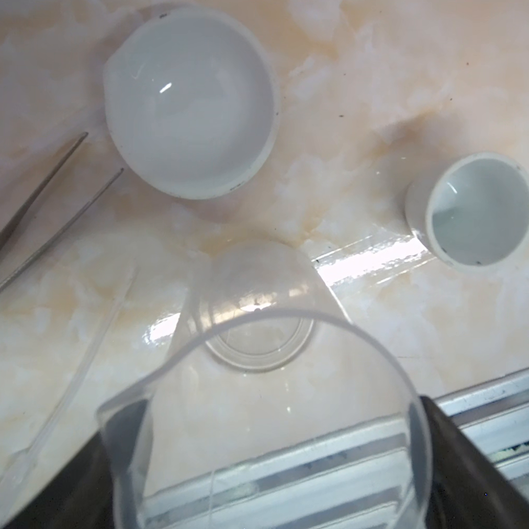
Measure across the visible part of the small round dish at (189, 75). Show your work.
True span ≈ 6.8 cm
Opposite edges: (115, 145), (268, 64)
Span in pixels = √((268 - 115)² + (145 - 64)²) = 173 px
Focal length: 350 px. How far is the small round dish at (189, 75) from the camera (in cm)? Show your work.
Depth = focal length · true span / span in pixels = 350 · 6.8 / 173 = 13.8 cm
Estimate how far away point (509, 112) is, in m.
0.168
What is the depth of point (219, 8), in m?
0.150
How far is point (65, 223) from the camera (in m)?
0.157
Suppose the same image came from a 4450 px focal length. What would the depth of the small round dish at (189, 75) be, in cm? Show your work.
Depth = focal length · true span / span in pixels = 4450 · 6.8 / 173 = 174.9 cm
